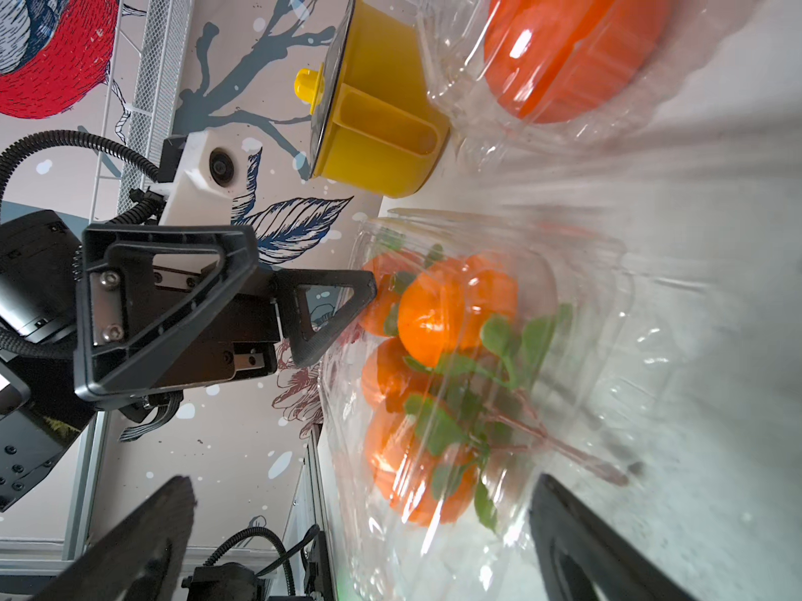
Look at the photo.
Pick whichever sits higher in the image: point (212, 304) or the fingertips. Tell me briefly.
In the image, point (212, 304) appears higher than the fingertips.

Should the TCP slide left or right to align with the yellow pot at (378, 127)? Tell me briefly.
The yellow pot lies to the gripper's right.

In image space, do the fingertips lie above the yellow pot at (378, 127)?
No.

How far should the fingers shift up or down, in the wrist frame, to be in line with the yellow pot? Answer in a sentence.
The gripper's vertical error to the yellow pot, expressed in its own frame, is 8.1 centimeters up.

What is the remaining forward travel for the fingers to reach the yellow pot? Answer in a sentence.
In the pointing direction, the distance still to close between the jaws and the yellow pot is 25.6 centimeters.

